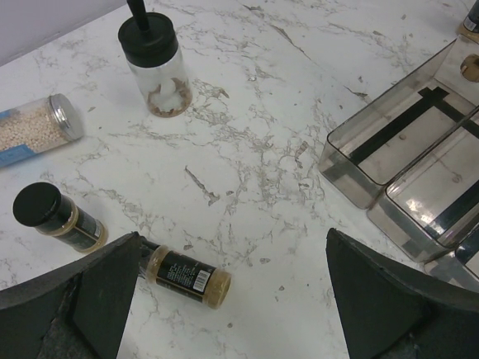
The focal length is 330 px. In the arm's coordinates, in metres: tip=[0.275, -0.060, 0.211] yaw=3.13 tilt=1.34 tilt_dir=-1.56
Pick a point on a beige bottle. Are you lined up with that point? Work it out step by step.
Beige bottle: at (16, 136)
Spot straight below the gripper: (255, 305)
Offset right in the picture ≈ -0.274 m
Offset up in the picture ≈ 0.190 m
Picture right, in the arm's axes = (cos(yaw), sin(yaw)) = (cos(3.13), sin(3.13)) = (-1.000, 0.012)
Picture up, in the arm's axes = (-sin(yaw), cos(yaw)) = (-0.012, -1.000)
Move = offset right × picture right + offset up × picture up = -0.274 × (-1.000, 0.012) + 0.190 × (-0.012, -1.000) = (0.272, -0.193) m
Target = tip + move = (0.275, -0.060) + (0.272, -0.193) = (0.547, -0.253) m
Length of the move = √(0.272² + (-0.193)²) = 0.334 m
Lined up (within 0.02 m)? 0.334 ≥ 0.02, so no
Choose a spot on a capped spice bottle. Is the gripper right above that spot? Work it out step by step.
Capped spice bottle: at (54, 216)
Spot straight below the gripper: (255, 305)
Offset right in the picture ≈ -0.166 m
Offset up in the picture ≈ 0.062 m
Picture right, in the arm's axes = (cos(yaw), sin(yaw)) = (cos(3.13), sin(3.13)) = (-1.000, 0.012)
Picture up, in the arm's axes = (-sin(yaw), cos(yaw)) = (-0.012, -1.000)
Move = offset right × picture right + offset up × picture up = -0.166 × (-1.000, 0.012) + 0.062 × (-0.012, -1.000) = (0.165, -0.064) m
Target = tip + move = (0.275, -0.060) + (0.165, -0.064) = (0.440, -0.124) m
Length of the move = √(0.165² + (-0.064)²) = 0.177 m
Lined up (within 0.02 m)? 0.177 ≥ 0.02, so no
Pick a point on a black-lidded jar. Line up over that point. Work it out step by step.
Black-lidded jar: at (155, 67)
Spot straight below the gripper: (255, 305)
Offset right in the picture ≈ -0.099 m
Offset up in the picture ≈ 0.246 m
Picture right, in the arm's axes = (cos(yaw), sin(yaw)) = (cos(3.13), sin(3.13)) = (-1.000, 0.012)
Picture up, in the arm's axes = (-sin(yaw), cos(yaw)) = (-0.012, -1.000)
Move = offset right × picture right + offset up × picture up = -0.099 × (-1.000, 0.012) + 0.246 × (-0.012, -1.000) = (0.096, -0.247) m
Target = tip + move = (0.275, -0.060) + (0.096, -0.247) = (0.371, -0.307) m
Length of the move = √(0.096² + (-0.247)²) = 0.265 m
Lined up already (within 0.02 m)? 0.265 ≥ 0.02, so no
